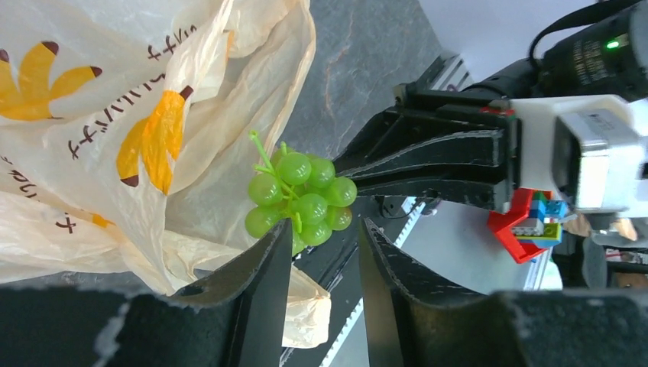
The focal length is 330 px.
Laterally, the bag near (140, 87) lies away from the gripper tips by 101 mm left.
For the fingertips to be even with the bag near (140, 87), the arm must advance 75 mm.
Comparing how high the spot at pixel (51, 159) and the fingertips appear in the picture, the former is higher.
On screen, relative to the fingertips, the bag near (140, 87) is higher.
